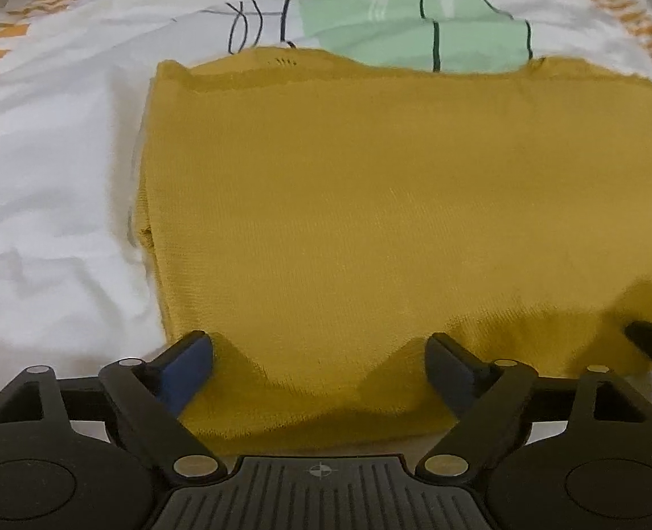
- Checking: how far is the spot at column 351, row 276 from my camera right now (centimetres)? Leave out the unit.
= 15.2
- Say the depth of the spot at column 583, row 291. (in centimetres) Leave out the unit.
= 15.5
- Give me the range from the camera to the spot at column 497, row 114. (in centimetres) Leave out the unit.
= 22.8
- Determine whether the spot at column 312, row 448 is positioned farther from the camera than the spot at column 293, row 160. True or false?
= False
- Does the spot at column 644, row 309 appear deeper in the image than the spot at column 648, row 20? True or false?
= False
- What is the direct line distance between the spot at column 583, row 291 and the spot at column 648, row 20 (centimetres)? Leave out the unit.
= 60.0
